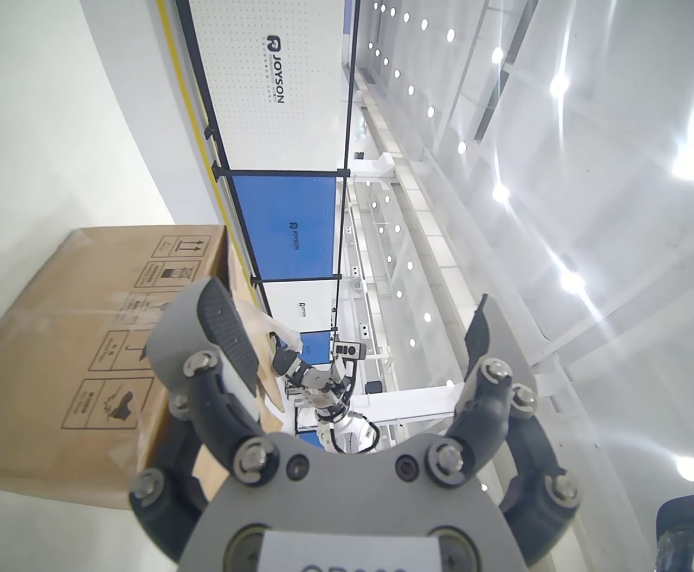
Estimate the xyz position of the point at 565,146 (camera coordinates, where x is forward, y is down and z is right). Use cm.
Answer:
(445.2, -254.1, 382.4)

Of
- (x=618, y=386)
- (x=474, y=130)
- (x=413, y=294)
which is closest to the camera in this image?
(x=618, y=386)

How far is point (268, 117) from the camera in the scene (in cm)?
191.7

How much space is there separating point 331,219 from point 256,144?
37.74 inches

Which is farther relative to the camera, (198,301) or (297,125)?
(297,125)

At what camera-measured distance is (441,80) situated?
6638 millimetres

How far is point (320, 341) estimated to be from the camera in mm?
4485

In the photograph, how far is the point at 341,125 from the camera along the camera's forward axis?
2.03 metres

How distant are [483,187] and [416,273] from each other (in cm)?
286.9

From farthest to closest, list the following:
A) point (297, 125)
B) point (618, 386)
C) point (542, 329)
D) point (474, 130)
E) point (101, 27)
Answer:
point (474, 130), point (542, 329), point (618, 386), point (297, 125), point (101, 27)

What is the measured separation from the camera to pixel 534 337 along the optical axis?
5288 millimetres

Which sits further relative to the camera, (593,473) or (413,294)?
(413,294)

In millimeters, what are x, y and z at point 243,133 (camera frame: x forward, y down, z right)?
(1973, -1193, -869)

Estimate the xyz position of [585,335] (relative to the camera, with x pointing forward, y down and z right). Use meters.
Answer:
(4.454, 0.885, 4.153)

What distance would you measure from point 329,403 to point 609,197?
5.72 m

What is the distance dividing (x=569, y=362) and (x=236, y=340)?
638.1 centimetres

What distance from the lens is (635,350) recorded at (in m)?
3.69

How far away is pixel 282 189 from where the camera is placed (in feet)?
7.78

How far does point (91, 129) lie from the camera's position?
27.9 centimetres

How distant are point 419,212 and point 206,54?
6.68 metres

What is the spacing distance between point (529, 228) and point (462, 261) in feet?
6.04

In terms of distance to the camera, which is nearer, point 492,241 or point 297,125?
point 297,125

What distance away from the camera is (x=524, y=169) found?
5.24 meters
